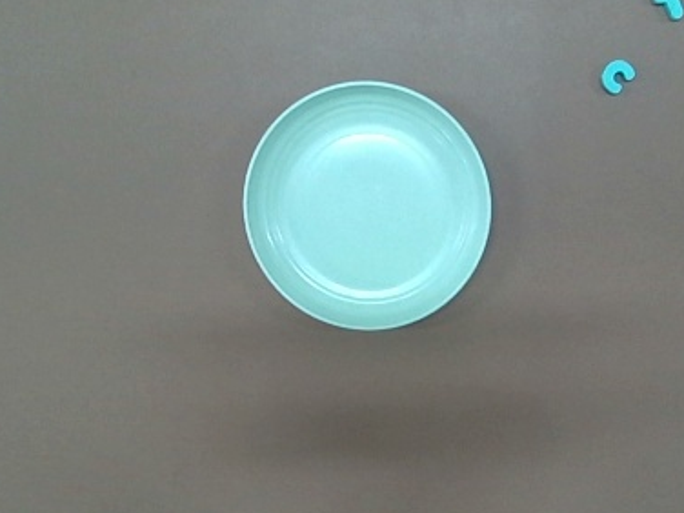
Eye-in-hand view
- Estimate the distance from the camera to the green plate seen at x=370, y=204. [millimetres] Leave out the unit.
= 585
- What distance is pixel x=100, y=68 from the camera at? [millimetres] Leave out the unit.
= 596
- How much is the distance from the green plate seen at x=370, y=204 to pixel x=100, y=68? [millimetres] Leave out the unit.
= 242
